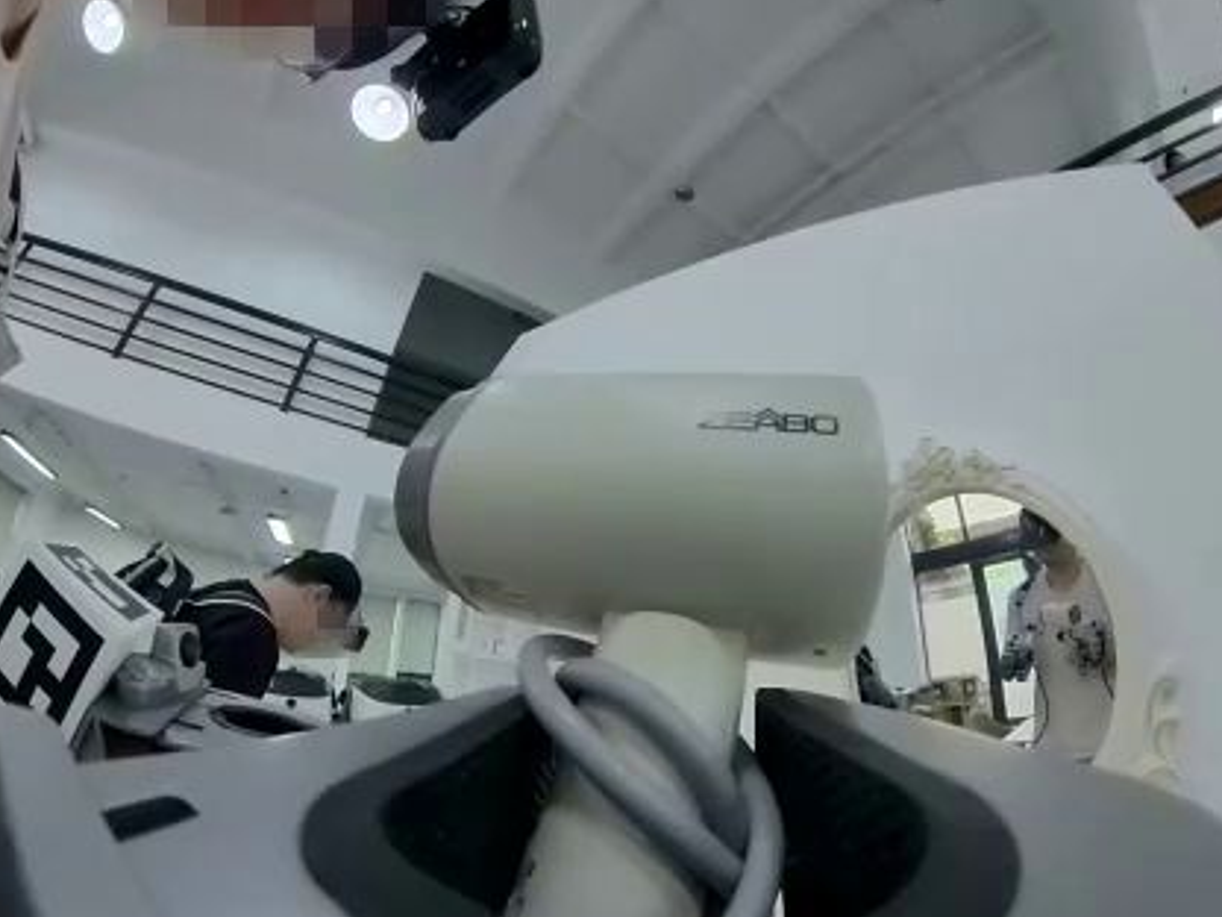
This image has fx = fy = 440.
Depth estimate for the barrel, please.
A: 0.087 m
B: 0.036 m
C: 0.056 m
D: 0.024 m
A
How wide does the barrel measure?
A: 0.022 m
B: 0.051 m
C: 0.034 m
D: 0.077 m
B
